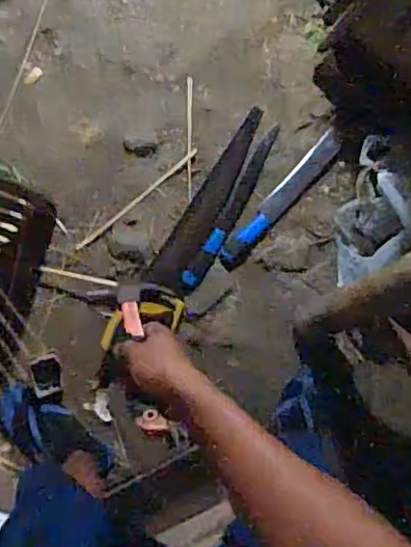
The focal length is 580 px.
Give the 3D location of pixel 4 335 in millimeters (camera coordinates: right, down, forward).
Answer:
(-433, 134, 1255)

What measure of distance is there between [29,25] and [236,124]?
1.655ft

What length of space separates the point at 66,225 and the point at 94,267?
0.359 ft

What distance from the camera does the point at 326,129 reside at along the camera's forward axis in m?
1.276

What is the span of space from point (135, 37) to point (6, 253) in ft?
1.799

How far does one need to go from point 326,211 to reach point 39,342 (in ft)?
2.246

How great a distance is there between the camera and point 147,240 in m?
1.275

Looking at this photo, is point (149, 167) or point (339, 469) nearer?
point (339, 469)

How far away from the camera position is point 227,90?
127.2 cm

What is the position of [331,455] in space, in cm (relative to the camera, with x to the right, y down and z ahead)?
(10.9, 15.6, 53.1)

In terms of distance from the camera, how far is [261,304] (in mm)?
1276

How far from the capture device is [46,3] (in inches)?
48.10

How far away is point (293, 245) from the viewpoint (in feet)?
4.208

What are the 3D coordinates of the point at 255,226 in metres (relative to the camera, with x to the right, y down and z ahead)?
(0.110, -0.103, 1.280)

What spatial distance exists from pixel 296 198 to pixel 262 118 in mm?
189

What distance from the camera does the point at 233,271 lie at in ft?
4.225

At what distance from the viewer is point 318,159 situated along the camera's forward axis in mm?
1260

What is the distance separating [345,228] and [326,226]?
0.131 ft

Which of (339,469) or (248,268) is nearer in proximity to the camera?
(339,469)

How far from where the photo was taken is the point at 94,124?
1262mm
